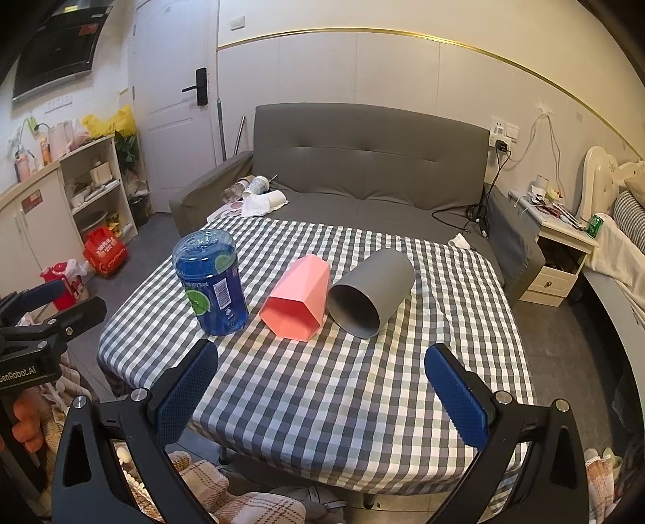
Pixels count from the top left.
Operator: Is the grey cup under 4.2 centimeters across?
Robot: Nope
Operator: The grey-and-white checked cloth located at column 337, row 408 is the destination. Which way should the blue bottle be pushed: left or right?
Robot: Right
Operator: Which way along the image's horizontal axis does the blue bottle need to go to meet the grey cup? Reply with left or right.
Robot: Right
